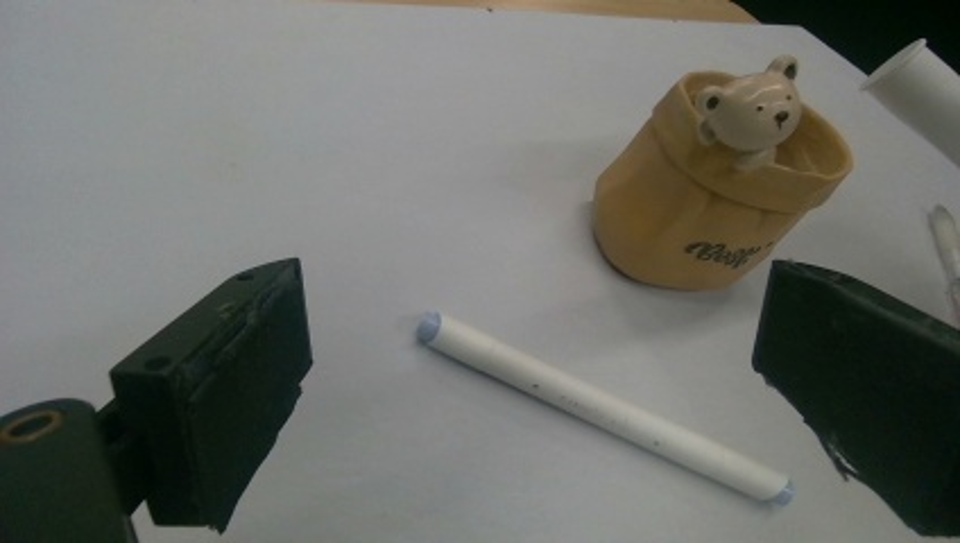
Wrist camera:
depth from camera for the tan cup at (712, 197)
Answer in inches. About 7.4 in from the camera.
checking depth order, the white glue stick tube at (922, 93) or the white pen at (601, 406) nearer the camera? The white pen, by the look of it.
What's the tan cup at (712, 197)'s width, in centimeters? Around 9.6 cm, I'd say.
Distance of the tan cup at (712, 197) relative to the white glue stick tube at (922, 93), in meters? 0.108 m
